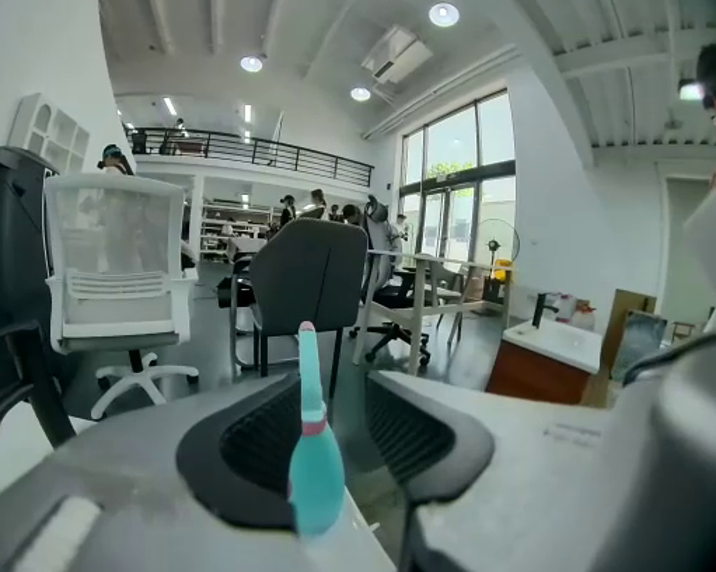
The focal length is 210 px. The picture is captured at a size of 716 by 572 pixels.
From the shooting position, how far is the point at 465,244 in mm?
3874

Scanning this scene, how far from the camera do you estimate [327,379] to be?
1.13 m

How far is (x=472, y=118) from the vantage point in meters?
3.24

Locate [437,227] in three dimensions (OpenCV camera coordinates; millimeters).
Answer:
(1747, -1229, 4402)

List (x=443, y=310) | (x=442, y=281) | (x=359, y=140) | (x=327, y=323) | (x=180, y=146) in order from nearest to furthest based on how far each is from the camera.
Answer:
(x=327, y=323), (x=443, y=310), (x=442, y=281), (x=180, y=146), (x=359, y=140)

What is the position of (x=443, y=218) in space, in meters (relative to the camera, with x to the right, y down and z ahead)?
(1.831, -1.402, 4.247)

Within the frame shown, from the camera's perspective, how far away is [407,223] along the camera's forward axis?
201.17 inches

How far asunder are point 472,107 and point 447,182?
1.65 metres

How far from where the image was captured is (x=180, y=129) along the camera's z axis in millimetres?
3206

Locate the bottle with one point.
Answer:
[314,471]

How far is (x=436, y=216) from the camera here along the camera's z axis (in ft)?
14.44

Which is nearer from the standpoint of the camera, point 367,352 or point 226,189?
point 367,352

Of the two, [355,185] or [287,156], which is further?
[355,185]

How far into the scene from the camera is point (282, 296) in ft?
2.04

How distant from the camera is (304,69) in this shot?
370.5 centimetres

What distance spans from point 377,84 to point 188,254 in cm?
526.9

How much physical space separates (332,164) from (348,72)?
2.37 meters

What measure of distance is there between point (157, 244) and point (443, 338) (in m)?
2.14
